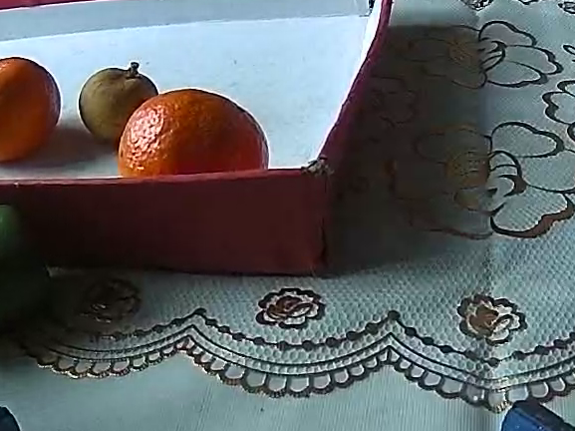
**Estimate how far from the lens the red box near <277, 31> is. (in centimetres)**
33.7cm.

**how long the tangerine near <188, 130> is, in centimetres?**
3.9cm.

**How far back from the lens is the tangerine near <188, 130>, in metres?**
0.197m.

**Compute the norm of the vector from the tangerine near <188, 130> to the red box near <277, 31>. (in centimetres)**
15.6cm.

